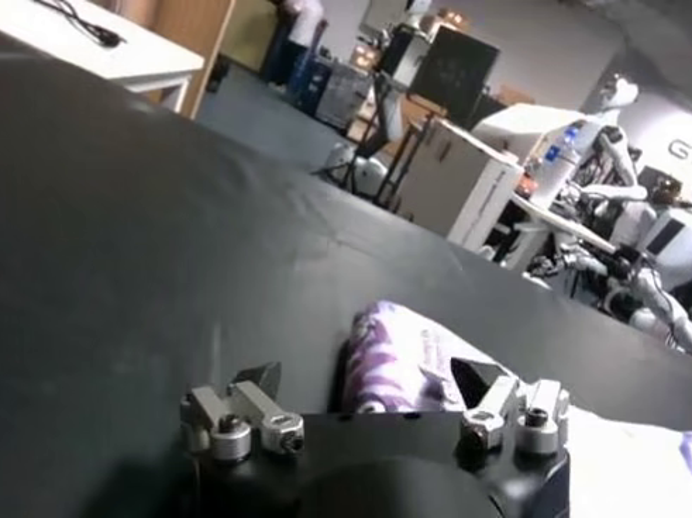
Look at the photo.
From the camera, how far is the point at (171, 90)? Approximately 103.8 cm
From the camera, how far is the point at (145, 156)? Approximately 39.8 cm
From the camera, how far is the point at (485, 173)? Approximately 127.6 cm
